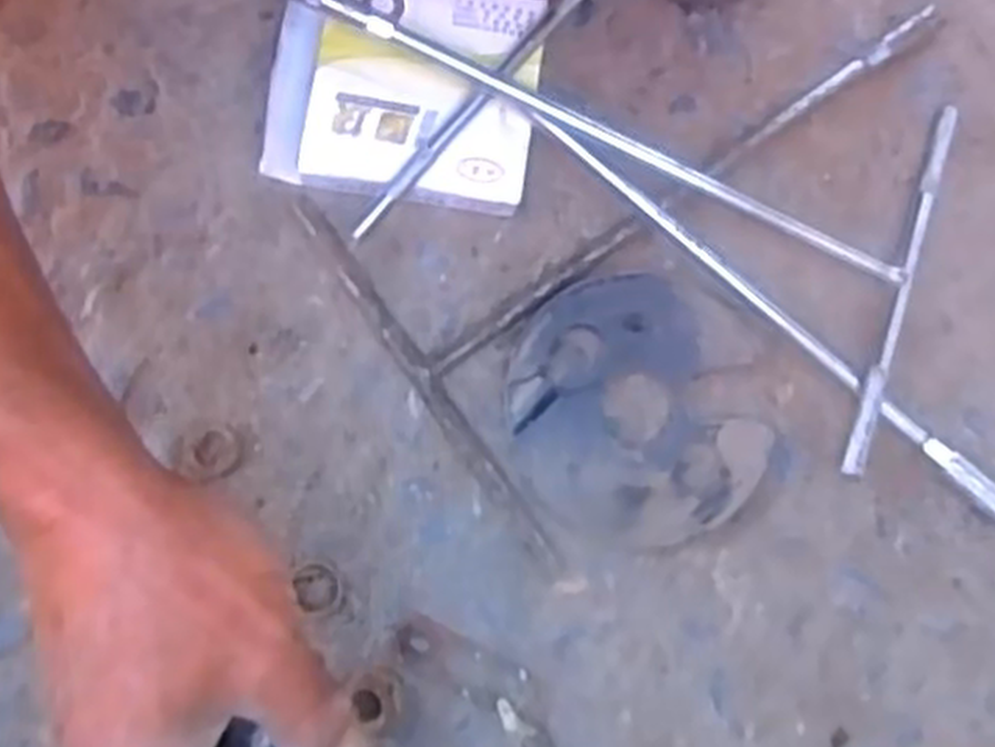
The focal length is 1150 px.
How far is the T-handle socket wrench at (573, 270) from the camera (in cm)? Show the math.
Opposite edges: (316, 35), (936, 31)
Actual size across the line of sight ≈ 27.3 cm
Apparent size = √((936 - 316)² + (35 - 31)²) = 620 px
Depth = focal length × actual size / apparent size = 1150 × 27.3 / 620 = 50.6 cm
